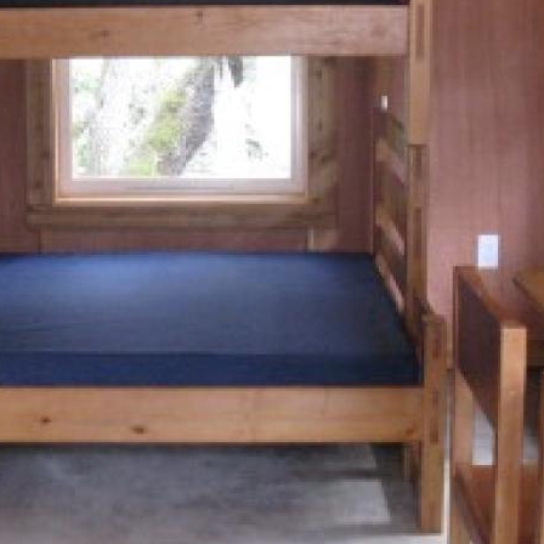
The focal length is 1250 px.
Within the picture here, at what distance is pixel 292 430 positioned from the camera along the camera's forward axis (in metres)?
3.18

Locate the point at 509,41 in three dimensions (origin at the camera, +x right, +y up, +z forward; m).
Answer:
(0.80, 0.77, 4.21)

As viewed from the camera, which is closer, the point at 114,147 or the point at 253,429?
the point at 253,429

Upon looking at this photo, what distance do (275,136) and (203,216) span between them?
381mm

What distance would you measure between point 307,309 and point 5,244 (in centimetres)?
133

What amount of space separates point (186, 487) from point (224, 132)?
1406 millimetres

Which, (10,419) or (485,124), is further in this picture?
(485,124)

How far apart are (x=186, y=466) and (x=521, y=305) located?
1.43 meters

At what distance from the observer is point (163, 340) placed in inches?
126

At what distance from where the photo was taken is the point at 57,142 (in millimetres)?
4277

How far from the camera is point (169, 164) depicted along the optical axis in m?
4.36

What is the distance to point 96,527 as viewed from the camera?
317 cm

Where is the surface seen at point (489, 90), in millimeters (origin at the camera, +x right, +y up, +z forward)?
(733, 612, 4236)

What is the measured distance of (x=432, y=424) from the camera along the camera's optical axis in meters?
3.16

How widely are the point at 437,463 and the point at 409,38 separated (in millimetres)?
1061

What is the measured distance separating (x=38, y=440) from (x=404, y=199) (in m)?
1.20

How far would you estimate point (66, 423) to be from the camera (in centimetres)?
317

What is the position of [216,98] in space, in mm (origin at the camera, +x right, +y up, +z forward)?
(-191, 601, 4322)

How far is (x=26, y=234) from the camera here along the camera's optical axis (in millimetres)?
4322

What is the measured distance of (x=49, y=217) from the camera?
4.27 metres

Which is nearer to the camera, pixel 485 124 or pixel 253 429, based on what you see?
pixel 253 429
